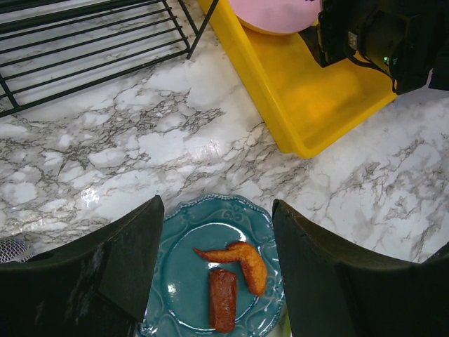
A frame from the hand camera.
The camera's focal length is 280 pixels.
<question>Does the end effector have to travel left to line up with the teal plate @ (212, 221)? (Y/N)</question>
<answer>Y</answer>
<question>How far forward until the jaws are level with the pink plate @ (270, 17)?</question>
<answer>360 millimeters</answer>
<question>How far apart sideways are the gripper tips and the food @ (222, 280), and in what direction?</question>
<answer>1 millimeter right</answer>
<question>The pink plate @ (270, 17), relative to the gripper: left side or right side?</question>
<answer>Right</answer>
